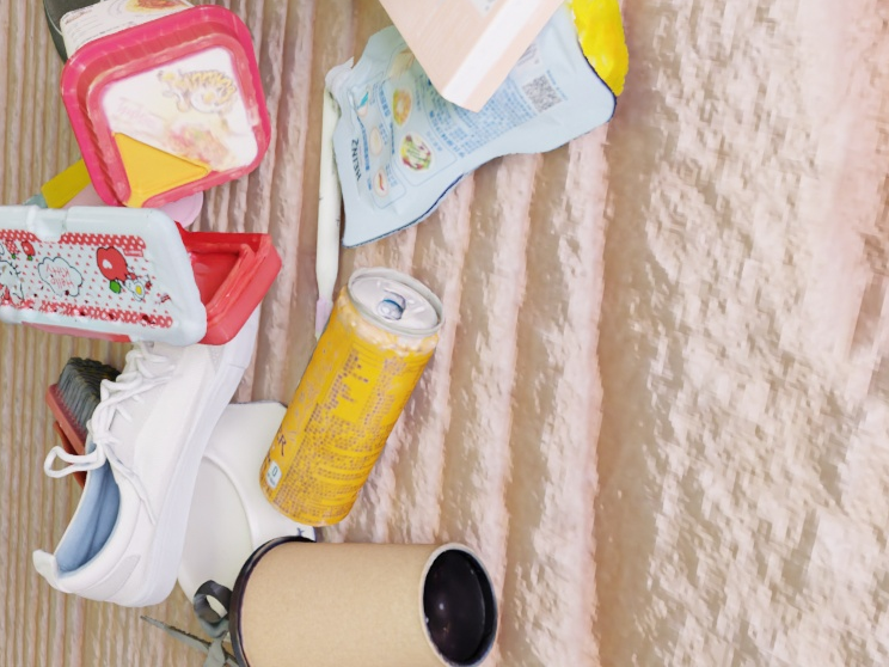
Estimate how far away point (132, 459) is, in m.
0.649
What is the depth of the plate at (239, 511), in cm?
72.3
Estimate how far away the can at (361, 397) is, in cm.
60.0
